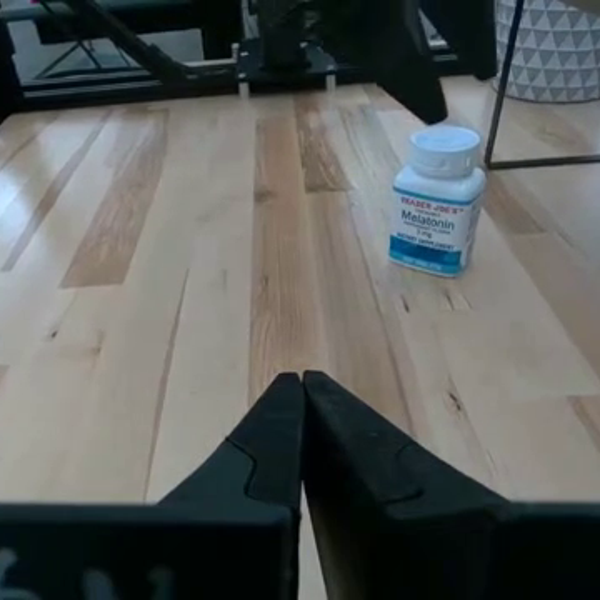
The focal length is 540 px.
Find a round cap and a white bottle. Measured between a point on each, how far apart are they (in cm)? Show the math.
Round cap: pixel (445, 144), depth: about 30.4 cm
White bottle: pixel (440, 180), depth: about 31.0 cm
Gap in the image plane: about 1.9 cm
Depth gap = 31.0 - 30.4 = 0.6 cm
Distance = sqrt(gap in the image plane^2 + depth gap^2) = sqrt(1.9^2 + 0.6^2) = 2.0 cm
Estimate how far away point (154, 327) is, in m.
0.33
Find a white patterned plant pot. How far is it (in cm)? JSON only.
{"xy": [570, 52], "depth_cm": 53.4}
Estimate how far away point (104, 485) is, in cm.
24.4
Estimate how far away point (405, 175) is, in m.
0.32
